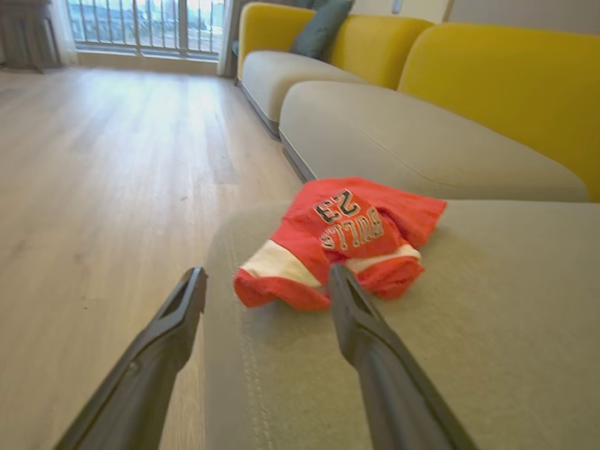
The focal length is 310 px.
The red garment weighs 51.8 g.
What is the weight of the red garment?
51.8 g
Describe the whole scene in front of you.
You are in a bright room with a pale wood floor and a window with a railing at the far end. A sofa with yellow backs and grey seats runs along the right side. A crumpled piece of red fabric lies on the seat in front of your gripper.
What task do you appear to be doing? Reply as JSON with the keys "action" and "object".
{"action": "reach to pick up", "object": "red cloth garment"}
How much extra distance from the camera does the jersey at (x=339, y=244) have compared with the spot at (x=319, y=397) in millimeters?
36 millimeters.
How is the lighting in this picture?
The room is bright, with daylight coming in through the window at the back.
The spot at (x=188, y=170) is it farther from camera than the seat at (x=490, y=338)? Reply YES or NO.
YES.
